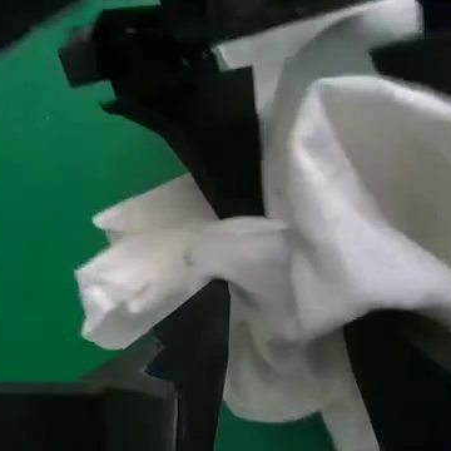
To bring the tool in line with the cloth at (x=444, y=188), nudge it right.
For a straight-on approach to the white towel at (x=281, y=313), shift the end effector 0.0 centimeters to the left and 0.7 centimeters down.
